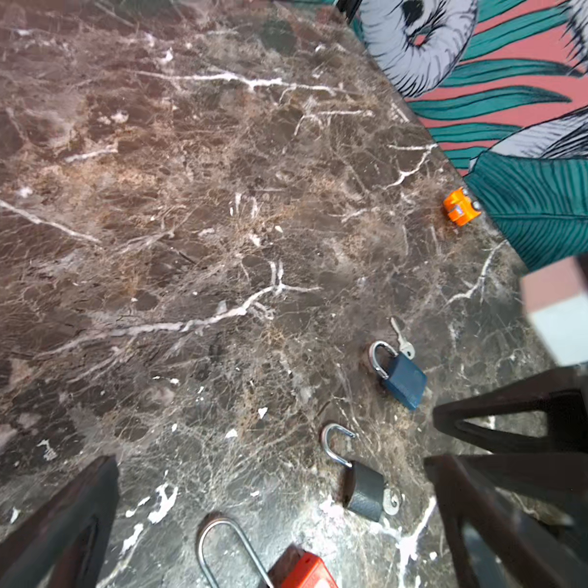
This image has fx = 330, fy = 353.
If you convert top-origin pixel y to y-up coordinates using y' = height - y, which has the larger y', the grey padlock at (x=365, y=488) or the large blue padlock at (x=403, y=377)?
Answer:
The large blue padlock
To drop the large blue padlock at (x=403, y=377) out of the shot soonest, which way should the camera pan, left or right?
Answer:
Left
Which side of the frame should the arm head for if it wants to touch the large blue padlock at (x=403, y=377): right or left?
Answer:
Right
